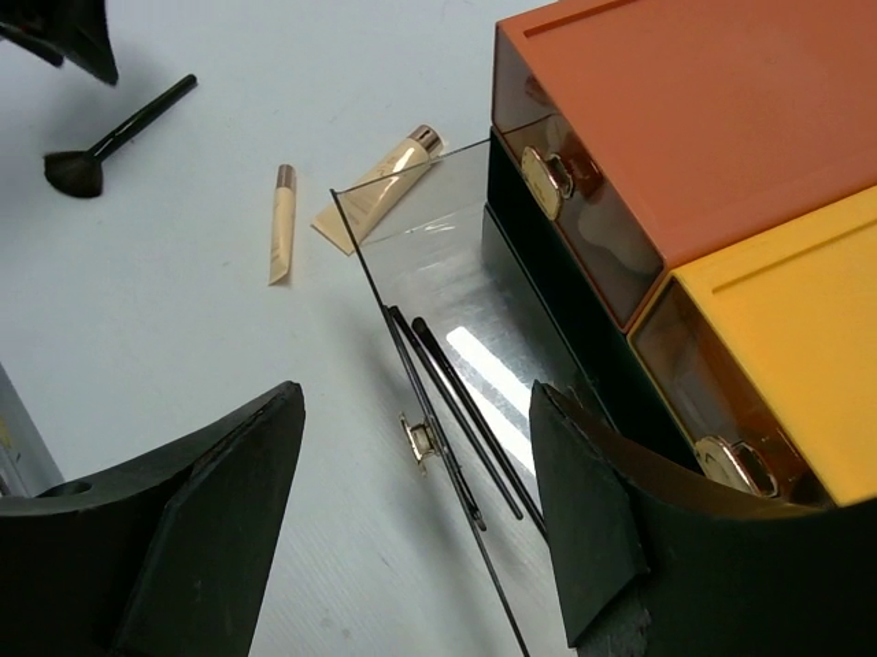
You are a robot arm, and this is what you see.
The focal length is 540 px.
Suppose a check flags an error unless the beige tube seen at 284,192 sits right of the gripper from the camera's view. Would the check pass?
A) no
B) yes
A
From the camera's view, a person staring at the beige tube hears 'look at the gold cap seen at 425,136'. Which way do they turn, left or right?
A) right
B) left
A
